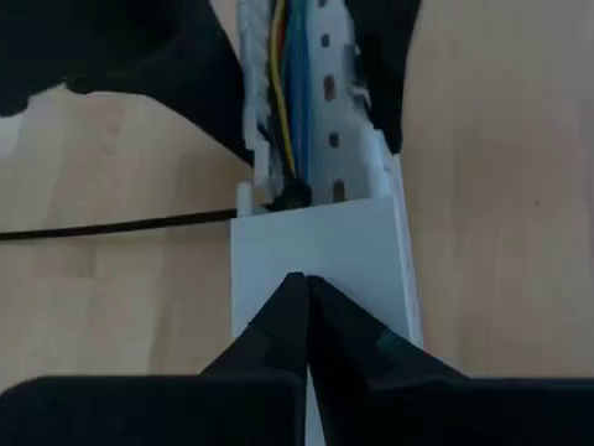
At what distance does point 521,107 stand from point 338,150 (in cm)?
10.4

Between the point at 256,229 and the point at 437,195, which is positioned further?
the point at 437,195

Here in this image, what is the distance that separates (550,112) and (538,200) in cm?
3.9

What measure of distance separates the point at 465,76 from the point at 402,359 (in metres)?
0.168

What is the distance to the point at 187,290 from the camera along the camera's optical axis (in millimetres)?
206

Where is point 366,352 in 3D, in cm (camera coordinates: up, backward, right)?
(-2.1, -6.6, 1.1)

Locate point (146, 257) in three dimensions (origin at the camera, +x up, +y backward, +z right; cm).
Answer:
(-1.9, -22.1, -8.5)

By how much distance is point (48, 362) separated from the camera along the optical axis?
0.221 meters

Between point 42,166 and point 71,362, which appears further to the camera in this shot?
point 42,166

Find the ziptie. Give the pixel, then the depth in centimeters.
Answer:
[79, 229], 24.1 centimeters

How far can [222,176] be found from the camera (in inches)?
8.65

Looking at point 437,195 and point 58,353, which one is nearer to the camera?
point 437,195

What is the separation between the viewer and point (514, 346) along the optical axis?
0.513 feet

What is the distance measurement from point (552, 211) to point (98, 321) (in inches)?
8.96

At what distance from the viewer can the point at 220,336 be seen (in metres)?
0.192

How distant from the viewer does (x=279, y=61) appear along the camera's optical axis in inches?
5.24

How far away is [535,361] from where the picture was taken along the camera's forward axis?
15.3 centimetres

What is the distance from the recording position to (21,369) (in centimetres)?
22.6
